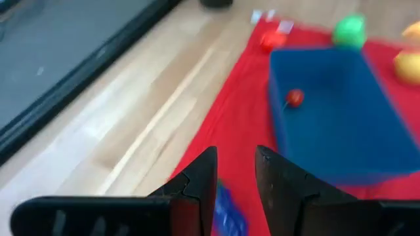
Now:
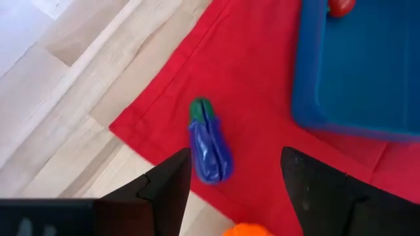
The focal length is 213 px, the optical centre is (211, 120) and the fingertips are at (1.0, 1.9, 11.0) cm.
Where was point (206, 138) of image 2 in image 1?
[223, 205]
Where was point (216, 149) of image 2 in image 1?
[232, 214]
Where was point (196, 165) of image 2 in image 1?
[220, 230]
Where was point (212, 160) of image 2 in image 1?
[231, 223]
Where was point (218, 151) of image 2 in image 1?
[234, 214]
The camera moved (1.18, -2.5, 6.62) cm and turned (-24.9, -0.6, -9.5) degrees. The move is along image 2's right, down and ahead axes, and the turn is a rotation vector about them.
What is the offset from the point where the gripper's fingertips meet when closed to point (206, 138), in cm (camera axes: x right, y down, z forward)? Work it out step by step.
Same point in image 1: (223, 205)
Lens distortion: small
Corrected for the turn = (223, 205) rotated by (24.9, 0.6, 9.5) degrees = (219, 110)
Shift in y = 110 - 138 = -28 px
Pixels from centre = 110 - 120 = -10 px
Depth = (focal length * move down - pixels from centre * move ahead) / shift = (213 * (-2.5) - (-10) * 6.62) / (-28) = (-532.5 - (-66.2)) / (-28) = -466.3 / (-28) = 16.7 cm
Right of the camera = (x - centre x) * depth / focal length = (206 - 211) * 16.7 / 213 = -0.4 cm
Down from the camera = (y - centre y) * depth / focal length = (138 - 120) * 16.7 / 213 = 1.4 cm
Offset = (right, down, depth) - fingertips = (-0.4, 1.4, 16.7) - (1.0, 1.9, 11.0) = (-1.4, -0.5, 5.7) cm
Would closing now pinch that exact spot? no
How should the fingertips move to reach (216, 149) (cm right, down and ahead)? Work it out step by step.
Same point in image 1: (232, 214)
Lens distortion: small
Corrected for the turn = (232, 214) rotated by (24.9, 0.6, 9.5) degrees = (225, 118)
Shift in y = 118 - 149 = -31 px
Pixels from centre = 118 - 120 = -2 px
Depth = (focal length * move down - pixels from centre * move ahead) / shift = (213 * (-2.5) - (-2) * 6.62) / (-31) = (-532.5 - (-13.24)) / (-31) = -519.26 / (-31) = 16.8 cm
Right of the camera = (x - centre x) * depth / focal length = (216 - 211) * 16.8 / 213 = 0.4 cm
Down from the camera = (y - centre y) * depth / focal length = (149 - 120) * 16.8 / 213 = 2.3 cm
Offset = (right, down, depth) - fingertips = (0.4, 2.3, 16.8) - (1.0, 1.9, 11.0) = (-0.6, 0.4, 5.8) cm
Would closing now pinch that exact spot? no
